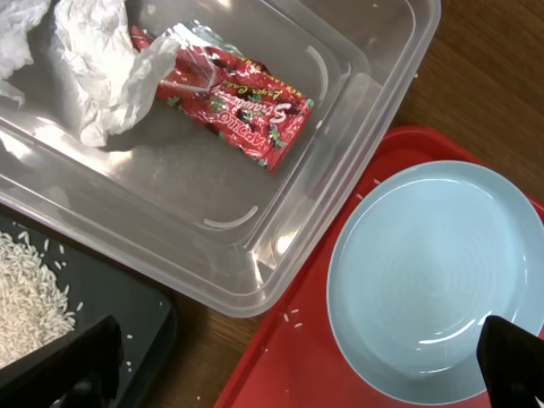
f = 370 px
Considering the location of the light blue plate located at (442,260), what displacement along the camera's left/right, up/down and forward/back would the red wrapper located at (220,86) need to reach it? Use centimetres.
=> 16.4cm to the right; 11.9cm down; 6.0cm forward
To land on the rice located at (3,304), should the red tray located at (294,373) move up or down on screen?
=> up
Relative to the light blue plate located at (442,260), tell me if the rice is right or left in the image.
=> left
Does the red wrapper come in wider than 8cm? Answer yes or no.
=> no
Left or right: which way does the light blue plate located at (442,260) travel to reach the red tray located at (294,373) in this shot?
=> left
